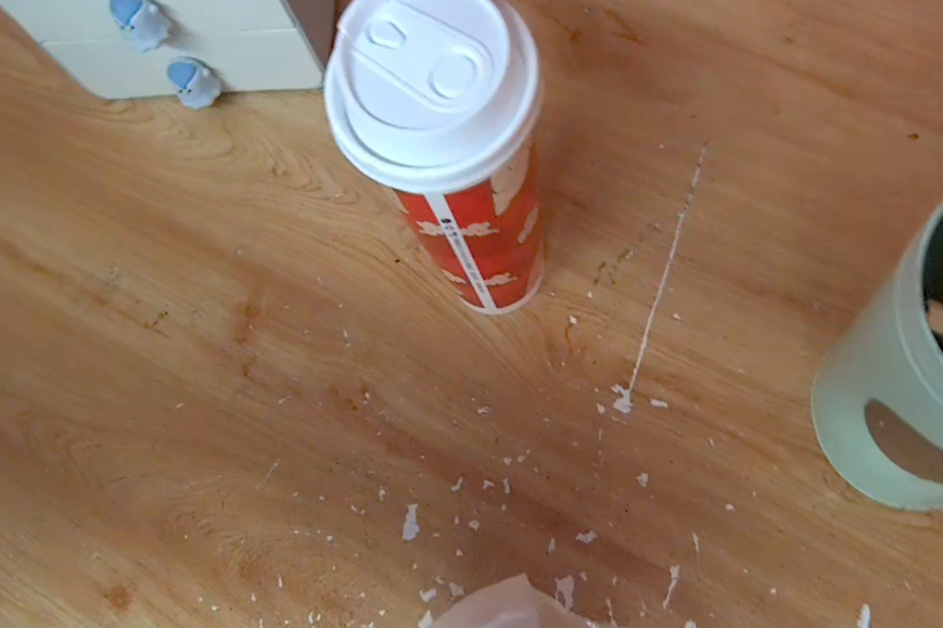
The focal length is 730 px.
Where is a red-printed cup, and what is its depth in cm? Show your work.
Pixel: (431, 67)
Edge pixels: (338, 146), (529, 143)
Size in pixels = sqrt((529 - 338)^2 + (146 - 143)^2) = 191 px
Actual size: about 7.8 cm
Distance from the camera = focal length * actual size / size in pixels = 730 * 7.8 / 191 = 29.8 cm
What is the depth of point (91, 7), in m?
0.442
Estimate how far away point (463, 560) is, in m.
0.416
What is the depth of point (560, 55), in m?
0.505
